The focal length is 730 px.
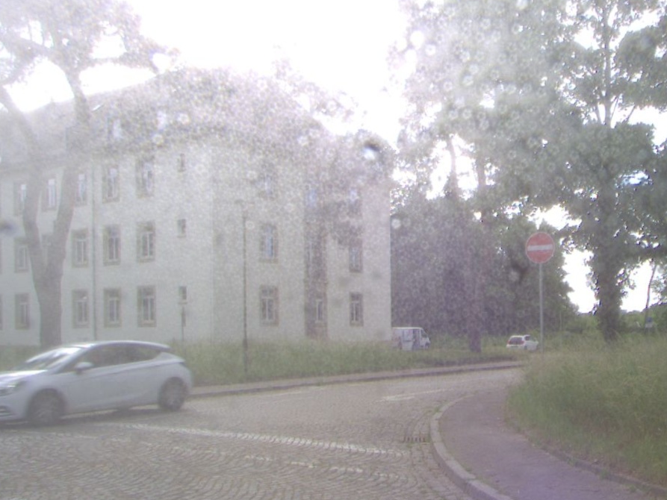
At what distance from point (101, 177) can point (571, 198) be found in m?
35.1

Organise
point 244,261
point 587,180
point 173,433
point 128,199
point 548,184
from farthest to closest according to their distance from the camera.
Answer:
point 128,199 → point 244,261 → point 587,180 → point 548,184 → point 173,433

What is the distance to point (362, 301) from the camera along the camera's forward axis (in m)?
50.6

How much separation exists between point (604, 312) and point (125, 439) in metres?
12.4

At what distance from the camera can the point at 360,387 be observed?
20.8 metres

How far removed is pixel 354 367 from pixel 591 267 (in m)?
11.4

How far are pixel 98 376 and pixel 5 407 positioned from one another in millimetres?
1595

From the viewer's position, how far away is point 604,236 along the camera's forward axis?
59.7 ft

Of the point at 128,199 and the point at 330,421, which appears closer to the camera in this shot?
the point at 330,421

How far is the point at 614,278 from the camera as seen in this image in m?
18.3

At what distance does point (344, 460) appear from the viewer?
367 inches

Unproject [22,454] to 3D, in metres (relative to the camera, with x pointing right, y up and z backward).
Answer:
(-3.98, -2.59, -10.12)

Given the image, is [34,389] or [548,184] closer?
[34,389]

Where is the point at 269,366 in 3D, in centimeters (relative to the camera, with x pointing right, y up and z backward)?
(-207, -374, -2471)

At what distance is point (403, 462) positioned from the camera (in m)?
9.14

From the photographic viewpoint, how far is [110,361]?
15.2 metres

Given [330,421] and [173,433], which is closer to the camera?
[173,433]

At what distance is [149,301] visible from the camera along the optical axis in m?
45.1

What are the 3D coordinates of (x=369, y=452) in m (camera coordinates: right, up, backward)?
(0.49, -2.65, -9.86)

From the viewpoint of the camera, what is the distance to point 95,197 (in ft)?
155

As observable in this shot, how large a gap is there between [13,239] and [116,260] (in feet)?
34.4

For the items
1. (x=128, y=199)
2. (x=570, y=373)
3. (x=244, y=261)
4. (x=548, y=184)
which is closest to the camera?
(x=570, y=373)

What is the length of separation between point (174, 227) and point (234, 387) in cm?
2294
